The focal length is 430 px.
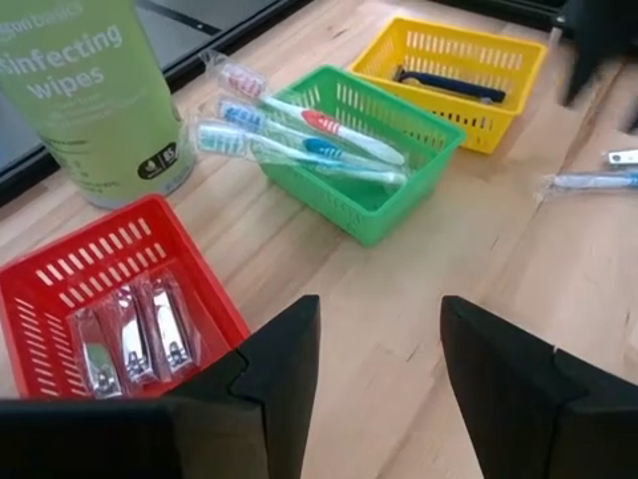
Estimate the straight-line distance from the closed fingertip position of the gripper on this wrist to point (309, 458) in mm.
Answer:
178

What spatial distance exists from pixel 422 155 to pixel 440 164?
0.044 meters

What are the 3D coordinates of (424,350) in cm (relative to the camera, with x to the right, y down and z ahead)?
(7.0, 7.4, 28.1)

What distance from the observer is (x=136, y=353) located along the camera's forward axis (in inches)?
11.21

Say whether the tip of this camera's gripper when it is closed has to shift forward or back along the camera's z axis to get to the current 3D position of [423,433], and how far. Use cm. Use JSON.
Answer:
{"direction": "forward", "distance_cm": 14.2}

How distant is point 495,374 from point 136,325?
0.275 m

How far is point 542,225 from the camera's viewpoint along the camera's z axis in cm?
33.2

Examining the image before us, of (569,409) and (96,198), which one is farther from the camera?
(96,198)

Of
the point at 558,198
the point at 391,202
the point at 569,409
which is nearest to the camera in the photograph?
the point at 569,409

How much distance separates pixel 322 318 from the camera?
302 millimetres

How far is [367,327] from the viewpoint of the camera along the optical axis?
295 mm

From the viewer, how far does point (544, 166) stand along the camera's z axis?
1.212 feet

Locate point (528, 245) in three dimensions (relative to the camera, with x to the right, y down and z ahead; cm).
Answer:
(16.1, 0.5, 32.2)

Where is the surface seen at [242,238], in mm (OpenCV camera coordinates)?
(-61, -1, 351)

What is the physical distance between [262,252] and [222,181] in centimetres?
9.0

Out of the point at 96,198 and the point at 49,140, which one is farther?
the point at 96,198

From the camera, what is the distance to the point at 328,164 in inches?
12.81

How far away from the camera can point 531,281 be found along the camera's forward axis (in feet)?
0.996

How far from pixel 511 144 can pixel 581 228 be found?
106mm

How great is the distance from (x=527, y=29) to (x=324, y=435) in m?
0.514

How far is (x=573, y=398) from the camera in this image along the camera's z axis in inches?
2.20

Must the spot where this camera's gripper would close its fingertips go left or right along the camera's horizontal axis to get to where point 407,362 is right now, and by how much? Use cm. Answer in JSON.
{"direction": "right", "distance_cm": 4.1}

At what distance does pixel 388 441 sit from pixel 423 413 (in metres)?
0.027

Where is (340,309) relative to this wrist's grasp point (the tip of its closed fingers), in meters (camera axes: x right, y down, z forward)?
(-0.001, 0.029, 0.196)

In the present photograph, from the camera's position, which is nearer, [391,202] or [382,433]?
[382,433]

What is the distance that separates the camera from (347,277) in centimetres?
32.0

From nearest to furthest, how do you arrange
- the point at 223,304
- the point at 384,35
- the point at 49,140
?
the point at 223,304
the point at 49,140
the point at 384,35
